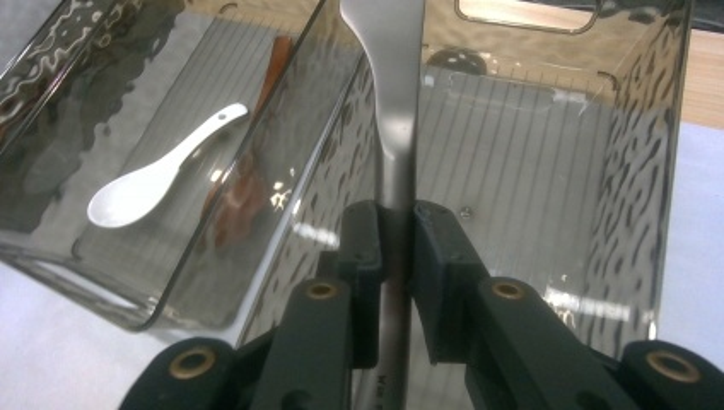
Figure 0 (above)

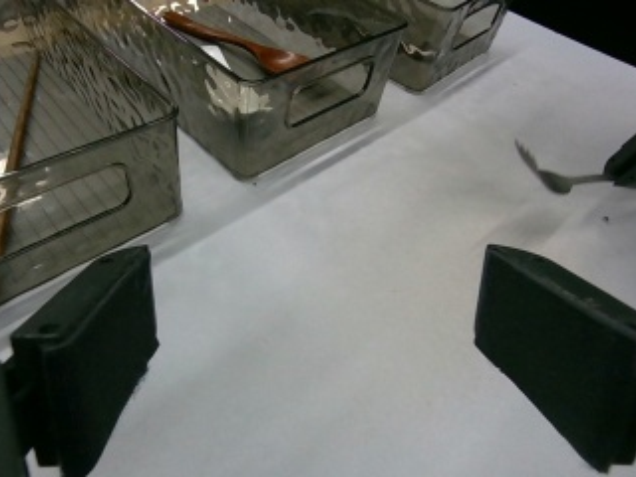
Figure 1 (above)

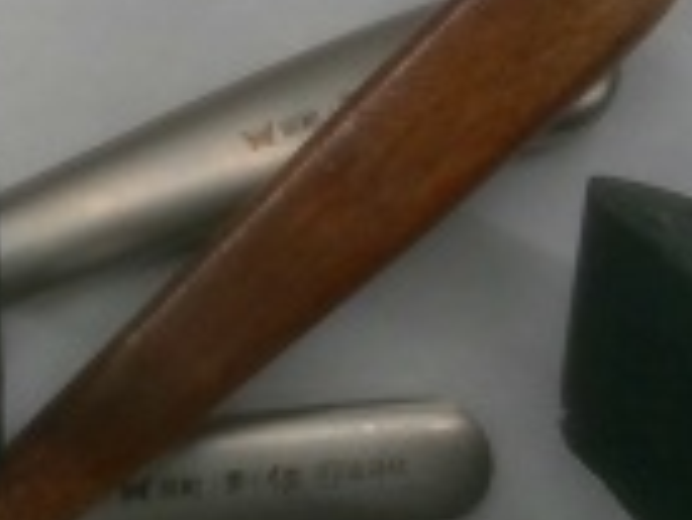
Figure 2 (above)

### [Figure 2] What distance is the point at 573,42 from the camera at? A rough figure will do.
107 mm

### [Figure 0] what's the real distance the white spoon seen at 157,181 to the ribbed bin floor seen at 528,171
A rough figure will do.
260 mm

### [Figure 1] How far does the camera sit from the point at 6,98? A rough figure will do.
308 mm

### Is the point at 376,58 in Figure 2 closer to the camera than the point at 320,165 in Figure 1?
yes

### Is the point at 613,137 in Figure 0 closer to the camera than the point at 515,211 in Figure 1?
yes

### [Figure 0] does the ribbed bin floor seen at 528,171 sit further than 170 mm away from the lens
yes

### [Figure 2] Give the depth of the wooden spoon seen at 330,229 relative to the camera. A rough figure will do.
107 mm

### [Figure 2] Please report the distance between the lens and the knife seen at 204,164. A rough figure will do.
117 mm

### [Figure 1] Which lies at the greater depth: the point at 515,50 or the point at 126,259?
the point at 515,50

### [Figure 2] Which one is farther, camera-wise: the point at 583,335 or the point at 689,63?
the point at 689,63

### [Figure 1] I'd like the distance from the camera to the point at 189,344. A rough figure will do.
215 mm

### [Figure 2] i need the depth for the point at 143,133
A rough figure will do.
120 mm

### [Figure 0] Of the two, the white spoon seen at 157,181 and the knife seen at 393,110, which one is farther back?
the white spoon

